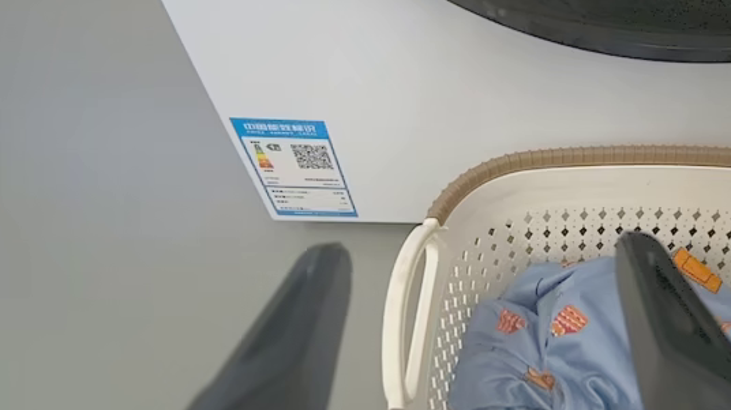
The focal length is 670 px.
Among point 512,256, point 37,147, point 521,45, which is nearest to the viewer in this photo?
point 521,45

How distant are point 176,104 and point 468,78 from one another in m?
0.371

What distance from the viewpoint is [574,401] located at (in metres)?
0.342

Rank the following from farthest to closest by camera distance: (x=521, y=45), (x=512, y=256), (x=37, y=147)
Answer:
(x=37, y=147) → (x=512, y=256) → (x=521, y=45)

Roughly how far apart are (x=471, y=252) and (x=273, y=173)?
0.158 meters

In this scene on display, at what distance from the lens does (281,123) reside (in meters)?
0.444

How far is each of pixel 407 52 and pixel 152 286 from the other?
0.290m

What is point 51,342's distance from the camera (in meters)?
0.541

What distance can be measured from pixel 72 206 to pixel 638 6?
0.501 meters

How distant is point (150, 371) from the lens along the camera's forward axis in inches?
20.08

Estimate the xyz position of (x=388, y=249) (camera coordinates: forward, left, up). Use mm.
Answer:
(527, -17, -35)

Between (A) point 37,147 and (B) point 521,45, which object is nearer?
(B) point 521,45

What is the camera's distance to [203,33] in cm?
39.6

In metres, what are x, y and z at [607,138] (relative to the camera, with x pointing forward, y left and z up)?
(0.401, -0.149, 0.040)

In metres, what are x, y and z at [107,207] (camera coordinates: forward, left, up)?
(0.608, 0.210, -0.001)

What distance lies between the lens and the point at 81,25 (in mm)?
777

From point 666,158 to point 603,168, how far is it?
38mm

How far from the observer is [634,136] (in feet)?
1.301

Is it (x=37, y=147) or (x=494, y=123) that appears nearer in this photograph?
(x=494, y=123)

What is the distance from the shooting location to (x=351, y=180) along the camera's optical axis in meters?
0.480

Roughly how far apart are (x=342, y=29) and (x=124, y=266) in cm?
29.7

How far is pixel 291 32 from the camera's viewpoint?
0.379m
